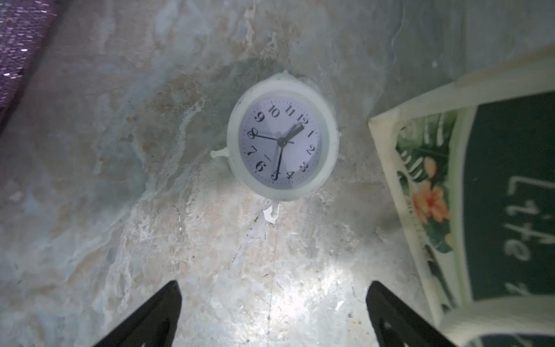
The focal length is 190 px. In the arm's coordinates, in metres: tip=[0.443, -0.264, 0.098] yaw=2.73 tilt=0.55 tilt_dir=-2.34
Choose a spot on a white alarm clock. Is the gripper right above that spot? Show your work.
White alarm clock: pixel (282, 141)
Spot straight below the gripper: (254, 240)
Error right in the picture ≈ 0.018 m
Error up in the picture ≈ 0.079 m
Picture right, in the arm's axes = (cos(yaw), sin(yaw)) = (cos(2.73), sin(2.73)) = (-0.916, 0.400)
Picture up, in the arm's axes = (-sin(yaw), cos(yaw)) = (-0.400, -0.916)
Move = error right × picture right + error up × picture up = 0.018 × (-0.916, 0.400) + 0.079 × (-0.400, -0.916) = (-0.048, -0.065) m
Goal = tip + move = (0.443, -0.264) + (-0.048, -0.065) = (0.395, -0.329) m
Distance to move = √((-0.048)² + (-0.065)²) = 0.081 m
Lined up (within 0.02 m)? 0.081 ≥ 0.02, so no
